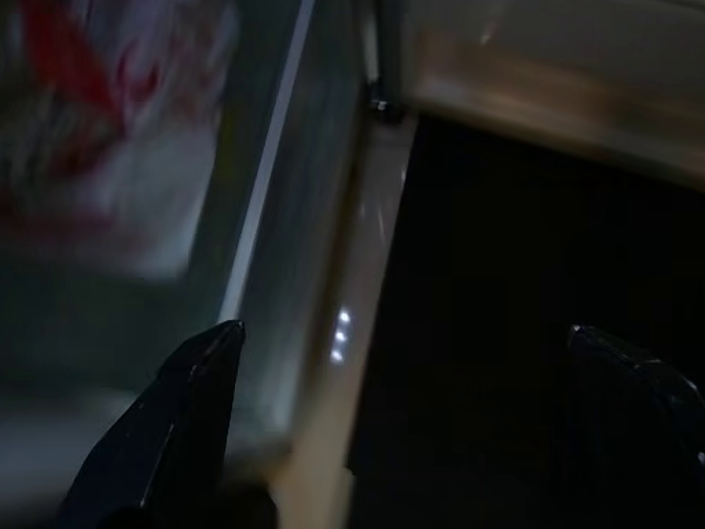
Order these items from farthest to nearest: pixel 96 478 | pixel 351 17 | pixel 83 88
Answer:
pixel 351 17 → pixel 83 88 → pixel 96 478

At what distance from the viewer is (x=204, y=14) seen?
26.3cm

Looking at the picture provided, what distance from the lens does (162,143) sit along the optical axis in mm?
235

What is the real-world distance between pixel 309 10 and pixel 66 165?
0.506 ft

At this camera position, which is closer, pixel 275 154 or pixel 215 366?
pixel 215 366

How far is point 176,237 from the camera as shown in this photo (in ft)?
0.789

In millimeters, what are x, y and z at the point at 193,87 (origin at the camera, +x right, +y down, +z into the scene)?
(-71, -79, 251)

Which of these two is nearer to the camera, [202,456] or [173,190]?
[202,456]

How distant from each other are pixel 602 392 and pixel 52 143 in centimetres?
20.4

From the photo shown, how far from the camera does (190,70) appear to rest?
0.251m

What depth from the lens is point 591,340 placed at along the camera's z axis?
0.332ft

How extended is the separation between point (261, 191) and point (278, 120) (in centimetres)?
3.9

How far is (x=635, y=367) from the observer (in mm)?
86

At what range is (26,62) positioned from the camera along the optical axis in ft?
0.665

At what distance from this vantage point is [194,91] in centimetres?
25.2

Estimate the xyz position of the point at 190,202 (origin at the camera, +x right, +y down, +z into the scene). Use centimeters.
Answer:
(-7.0, -2.7, 24.3)

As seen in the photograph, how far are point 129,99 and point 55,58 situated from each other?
29 millimetres

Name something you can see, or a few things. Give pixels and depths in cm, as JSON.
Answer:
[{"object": "crumpled plastic bag", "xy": [76, 132], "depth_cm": 21.5}]
